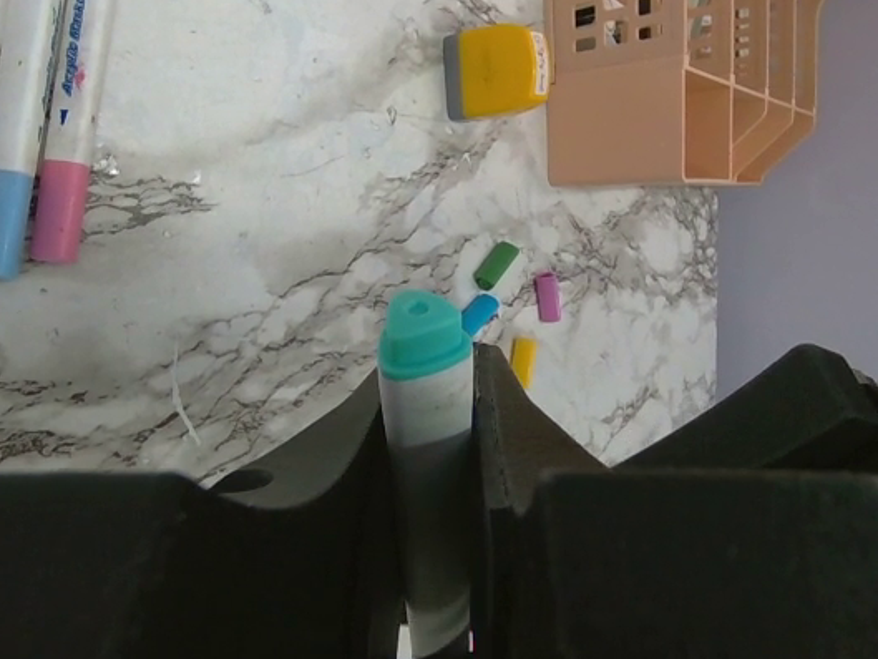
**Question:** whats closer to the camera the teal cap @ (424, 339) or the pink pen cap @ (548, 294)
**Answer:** teal cap

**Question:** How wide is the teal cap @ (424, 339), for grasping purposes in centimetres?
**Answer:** 1.2

